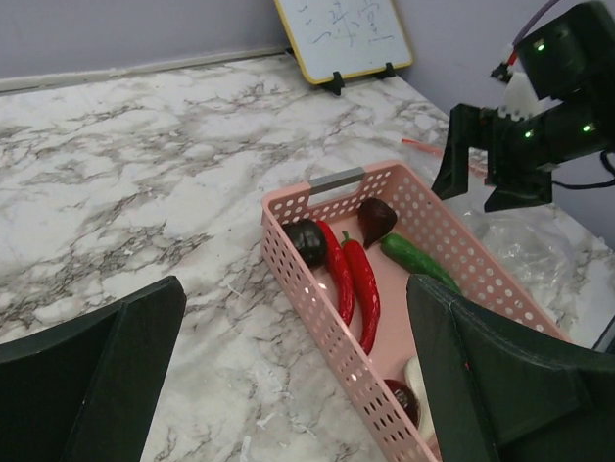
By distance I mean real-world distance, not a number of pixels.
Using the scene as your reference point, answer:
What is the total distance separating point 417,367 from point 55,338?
0.35m

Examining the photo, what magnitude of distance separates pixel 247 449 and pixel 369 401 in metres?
0.11

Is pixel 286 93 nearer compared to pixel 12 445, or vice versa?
pixel 12 445

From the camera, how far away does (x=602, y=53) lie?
0.31 m

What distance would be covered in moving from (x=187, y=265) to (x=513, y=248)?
0.46 metres

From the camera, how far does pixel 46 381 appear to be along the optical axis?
0.07 metres

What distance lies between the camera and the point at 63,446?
0.08 meters

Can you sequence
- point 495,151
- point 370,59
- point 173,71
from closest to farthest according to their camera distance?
1. point 495,151
2. point 173,71
3. point 370,59

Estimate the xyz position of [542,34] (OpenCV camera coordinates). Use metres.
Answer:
(0.204, -0.170, 0.329)

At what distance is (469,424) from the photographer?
9.2 cm

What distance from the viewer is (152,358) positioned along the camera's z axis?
11.8 centimetres

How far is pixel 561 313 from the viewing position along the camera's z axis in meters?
0.51

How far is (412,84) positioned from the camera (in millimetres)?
842

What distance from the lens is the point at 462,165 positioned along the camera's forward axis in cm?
43.4

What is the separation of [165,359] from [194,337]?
255mm

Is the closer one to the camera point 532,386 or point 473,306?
point 532,386

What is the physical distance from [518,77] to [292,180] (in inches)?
11.76

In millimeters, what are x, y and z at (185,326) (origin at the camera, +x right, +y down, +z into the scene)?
(-119, 93, 374)

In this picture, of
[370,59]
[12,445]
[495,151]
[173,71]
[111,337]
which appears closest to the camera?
[12,445]

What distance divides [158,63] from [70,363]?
664mm

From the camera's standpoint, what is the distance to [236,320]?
0.39 metres

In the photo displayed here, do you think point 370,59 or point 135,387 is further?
point 370,59

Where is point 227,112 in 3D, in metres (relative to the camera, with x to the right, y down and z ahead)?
(-0.123, -0.183, 0.597)
